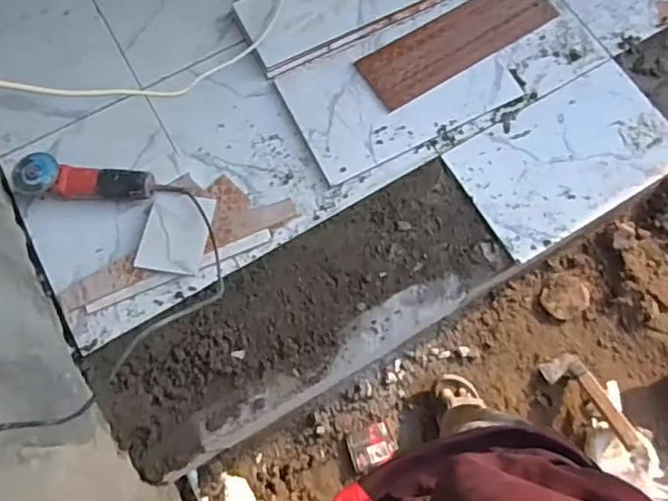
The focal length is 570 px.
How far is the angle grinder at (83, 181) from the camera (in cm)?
120.5
